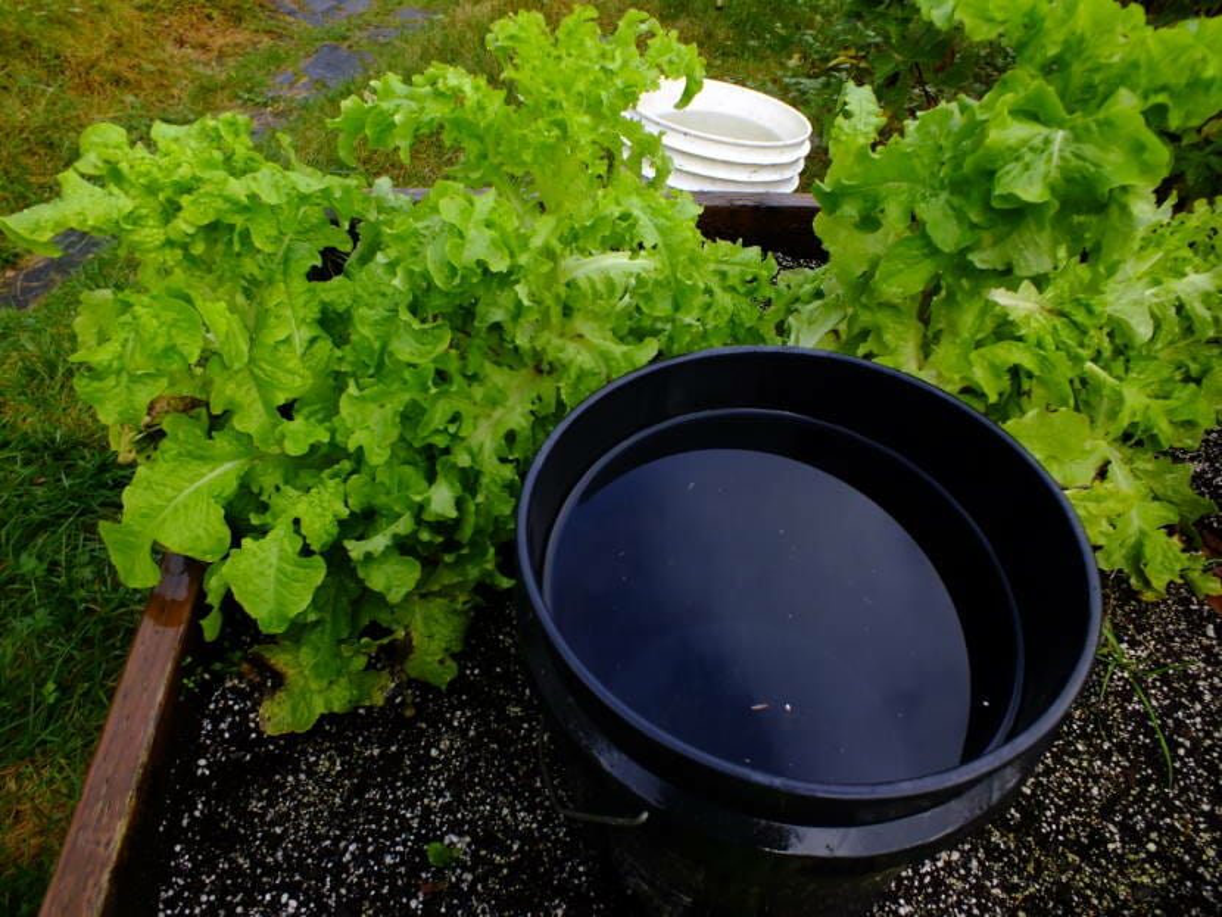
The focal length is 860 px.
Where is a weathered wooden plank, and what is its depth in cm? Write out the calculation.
Pixel: (750, 221)
Opposite edges: (399, 189), (811, 230)
Apparent span = √((811 - 399)² + (230 - 189)²) = 414 px
Real span ≈ 55.4 cm
Distance from the camera = focal length · real span / apparent span = 860 · 55.4 / 414 = 115.1 cm
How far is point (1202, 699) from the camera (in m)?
0.851
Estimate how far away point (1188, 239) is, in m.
0.888
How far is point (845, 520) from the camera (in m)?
0.681
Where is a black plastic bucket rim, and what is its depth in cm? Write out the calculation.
Pixel: (785, 783)
Opposite edges: (520, 496), (1068, 708)
Apparent span = √((1068 - 520)² + (708 - 496)²) = 588 px
Real span ≈ 30.9 cm
Distance from the camera = focal length · real span / apparent span = 860 · 30.9 / 588 = 45.2 cm
